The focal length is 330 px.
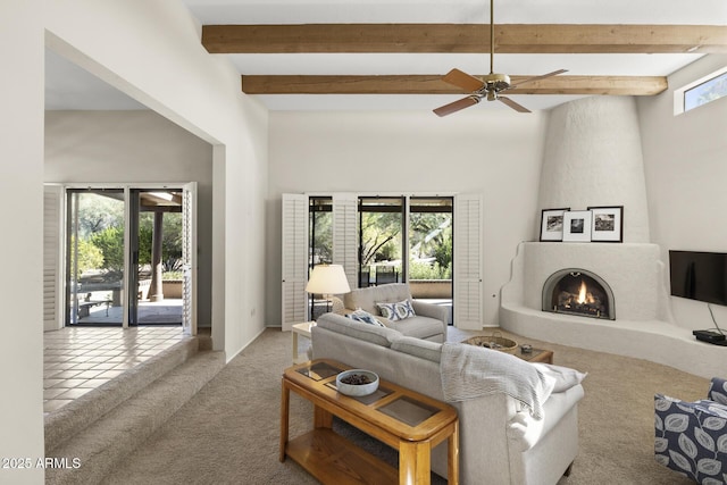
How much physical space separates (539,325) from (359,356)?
12.1 feet

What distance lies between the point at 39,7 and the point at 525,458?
3381 millimetres

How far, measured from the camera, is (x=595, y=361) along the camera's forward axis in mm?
4020

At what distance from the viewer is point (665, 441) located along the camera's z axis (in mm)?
1999

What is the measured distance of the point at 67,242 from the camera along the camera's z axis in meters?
4.67

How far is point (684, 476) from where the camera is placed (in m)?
2.09

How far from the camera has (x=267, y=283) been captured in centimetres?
562

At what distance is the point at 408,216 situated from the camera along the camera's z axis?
5.59m

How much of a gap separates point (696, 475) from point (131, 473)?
345 centimetres

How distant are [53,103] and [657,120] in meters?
8.33

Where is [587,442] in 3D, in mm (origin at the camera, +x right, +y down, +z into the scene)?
(1683, 1500, 2441)

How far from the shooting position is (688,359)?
3.67 meters

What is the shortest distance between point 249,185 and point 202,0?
7.41 ft

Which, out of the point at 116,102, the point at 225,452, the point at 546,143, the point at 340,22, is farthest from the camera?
the point at 546,143

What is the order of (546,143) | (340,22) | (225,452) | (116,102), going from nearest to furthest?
(225,452), (340,22), (116,102), (546,143)

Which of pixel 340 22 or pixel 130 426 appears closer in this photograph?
pixel 130 426

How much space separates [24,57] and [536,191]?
6166mm

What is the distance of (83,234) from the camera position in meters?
4.74

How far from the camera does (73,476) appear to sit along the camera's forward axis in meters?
1.90

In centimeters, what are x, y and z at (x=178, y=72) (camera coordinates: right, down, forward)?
(-166, -153, 292)

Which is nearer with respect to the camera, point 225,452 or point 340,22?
point 225,452

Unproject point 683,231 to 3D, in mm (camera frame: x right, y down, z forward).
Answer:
(4045, -144, 4117)

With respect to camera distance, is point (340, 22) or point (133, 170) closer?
point (340, 22)
